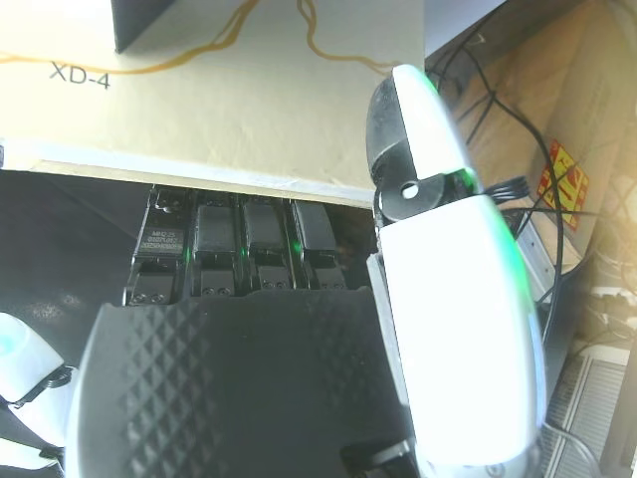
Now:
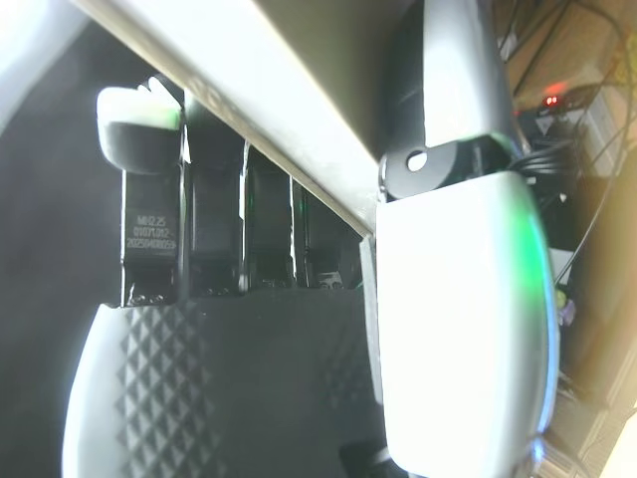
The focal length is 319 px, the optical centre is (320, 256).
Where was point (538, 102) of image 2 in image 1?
hidden
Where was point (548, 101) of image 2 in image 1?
hidden
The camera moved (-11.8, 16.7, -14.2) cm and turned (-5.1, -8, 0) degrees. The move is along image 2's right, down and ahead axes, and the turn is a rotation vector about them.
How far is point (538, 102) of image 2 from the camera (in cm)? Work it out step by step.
Same point in image 1: hidden, so can't triangulate
Estimated depth ≈ 50.9 cm
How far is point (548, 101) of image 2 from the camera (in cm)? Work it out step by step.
Same point in image 1: hidden, so can't triangulate
Estimated depth ≈ 49.9 cm
